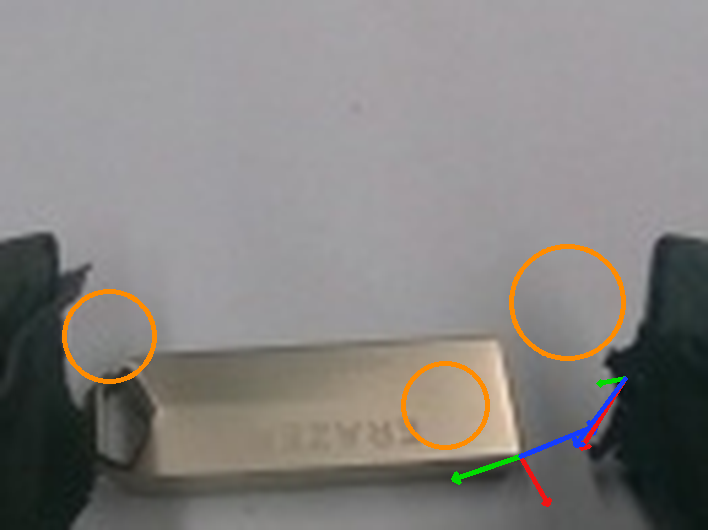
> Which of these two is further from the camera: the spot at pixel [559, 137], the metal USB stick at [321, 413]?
the spot at pixel [559, 137]
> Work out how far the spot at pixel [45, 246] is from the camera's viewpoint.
3.4 in
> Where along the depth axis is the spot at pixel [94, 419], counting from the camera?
4.1 in
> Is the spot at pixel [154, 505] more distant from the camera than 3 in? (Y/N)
Y
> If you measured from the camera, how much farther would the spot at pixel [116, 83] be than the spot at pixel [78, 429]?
1.1 in
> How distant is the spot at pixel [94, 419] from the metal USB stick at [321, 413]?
0.8 in
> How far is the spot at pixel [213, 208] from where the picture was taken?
4.7 in
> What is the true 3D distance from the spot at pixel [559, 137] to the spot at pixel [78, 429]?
2.4 in
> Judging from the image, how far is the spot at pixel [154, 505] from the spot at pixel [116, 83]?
1.9 in
